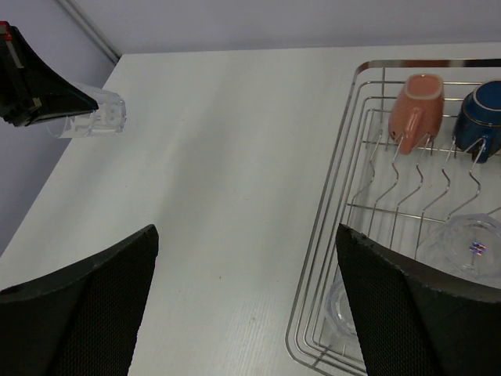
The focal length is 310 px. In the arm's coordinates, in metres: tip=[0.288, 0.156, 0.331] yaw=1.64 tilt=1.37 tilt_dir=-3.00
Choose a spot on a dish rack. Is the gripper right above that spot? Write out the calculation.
Dish rack: at (394, 196)
Spot straight below the gripper: (322, 305)
Offset right in the picture ≈ 0.119 m
Offset up in the picture ≈ 0.148 m
Picture right, in the arm's axes = (cos(yaw), sin(yaw)) = (cos(1.64), sin(1.64)) = (-0.069, 0.998)
Picture up, in the arm's axes = (-sin(yaw), cos(yaw)) = (-0.998, -0.069)
Move = offset right × picture right + offset up × picture up = 0.119 × (-0.069, 0.998) + 0.148 × (-0.998, -0.069) = (-0.156, 0.109) m
Target = tip + move = (0.288, 0.156) + (-0.156, 0.109) = (0.132, 0.265) m
Length of the move = √((-0.156)² + 0.109²) = 0.190 m
Lined up (within 0.02 m)? 0.190 ≥ 0.02, so no
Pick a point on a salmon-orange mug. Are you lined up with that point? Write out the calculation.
Salmon-orange mug: at (418, 109)
Spot straight below the gripper: (322, 305)
Offset right in the picture ≈ 0.155 m
Offset up in the picture ≈ 0.214 m
Picture right, in the arm's axes = (cos(yaw), sin(yaw)) = (cos(1.64), sin(1.64)) = (-0.069, 0.998)
Picture up, in the arm's axes = (-sin(yaw), cos(yaw)) = (-0.998, -0.069)
Move = offset right × picture right + offset up × picture up = 0.155 × (-0.069, 0.998) + 0.214 × (-0.998, -0.069) = (-0.224, 0.140) m
Target = tip + move = (0.288, 0.156) + (-0.224, 0.140) = (0.064, 0.296) m
Length of the move = √((-0.224)² + 0.140²) = 0.264 m
Lined up (within 0.02 m)? 0.264 ≥ 0.02, so no
